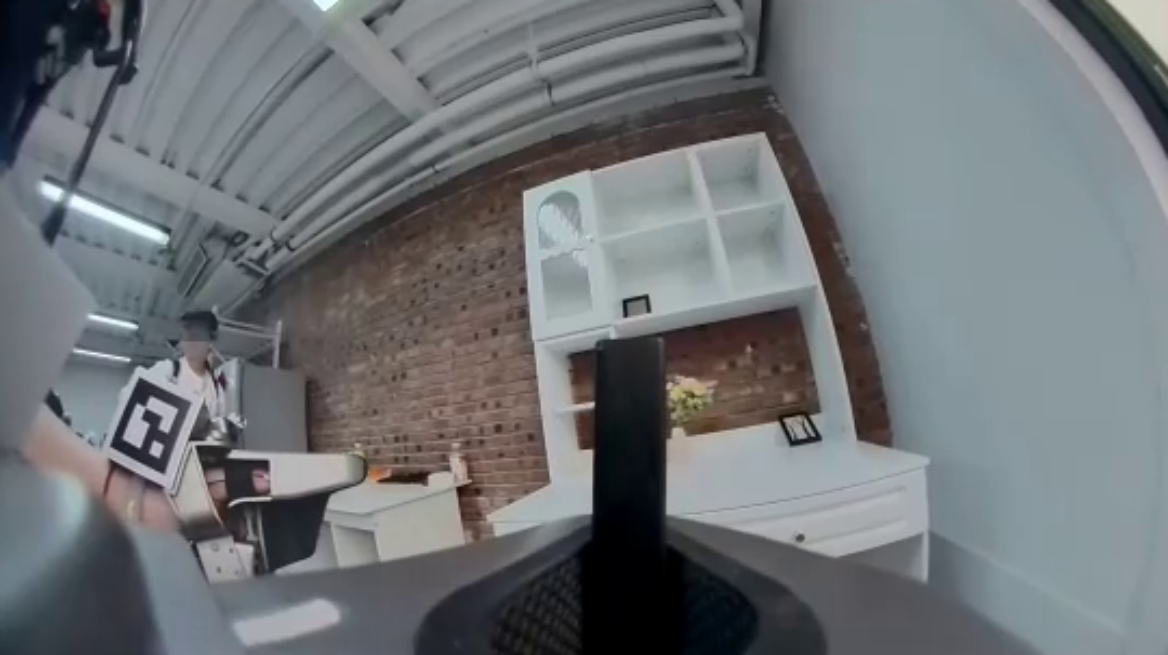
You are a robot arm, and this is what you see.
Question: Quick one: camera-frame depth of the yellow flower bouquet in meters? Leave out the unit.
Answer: 1.085

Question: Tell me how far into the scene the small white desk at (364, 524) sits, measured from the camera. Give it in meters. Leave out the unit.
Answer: 0.859

